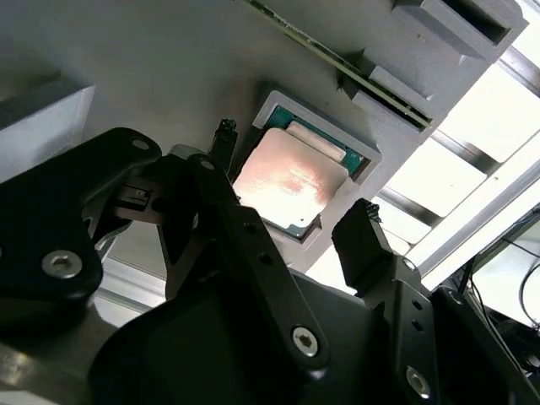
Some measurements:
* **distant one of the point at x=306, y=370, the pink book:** Not in the image.
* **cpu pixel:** x=291, y=181
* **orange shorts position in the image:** Can't see any orange shorts.
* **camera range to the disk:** Not in this picture.
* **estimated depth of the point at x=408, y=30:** 5 in.
